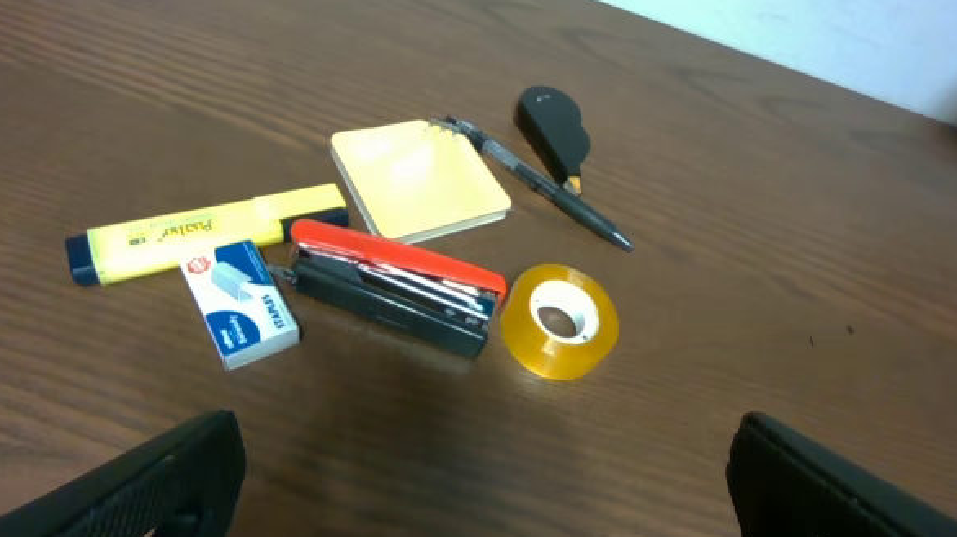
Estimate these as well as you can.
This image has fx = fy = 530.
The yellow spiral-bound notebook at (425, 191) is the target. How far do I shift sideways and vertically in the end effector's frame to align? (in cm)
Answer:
left by 3.1 and down by 2.7
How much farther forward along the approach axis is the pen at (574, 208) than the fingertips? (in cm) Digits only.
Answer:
23.1
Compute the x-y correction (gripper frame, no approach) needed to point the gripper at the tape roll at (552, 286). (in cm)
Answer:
right by 3.5 and down by 6.0
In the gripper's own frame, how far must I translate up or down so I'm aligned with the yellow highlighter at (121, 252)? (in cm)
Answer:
down by 2.5
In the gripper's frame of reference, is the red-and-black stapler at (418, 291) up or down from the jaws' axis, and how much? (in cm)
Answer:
down by 5.1
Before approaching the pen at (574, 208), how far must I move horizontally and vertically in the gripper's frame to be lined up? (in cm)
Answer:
right by 5.6 and down by 4.6
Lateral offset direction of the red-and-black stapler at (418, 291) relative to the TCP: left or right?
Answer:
left
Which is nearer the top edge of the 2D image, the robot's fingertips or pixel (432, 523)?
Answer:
the robot's fingertips
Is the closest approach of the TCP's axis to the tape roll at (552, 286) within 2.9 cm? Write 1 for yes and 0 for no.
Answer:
0
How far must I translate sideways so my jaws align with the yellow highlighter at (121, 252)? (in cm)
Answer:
left by 15.0
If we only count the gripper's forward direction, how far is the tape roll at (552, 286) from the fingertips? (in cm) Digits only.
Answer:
15.9
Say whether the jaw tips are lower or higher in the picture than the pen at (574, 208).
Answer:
lower
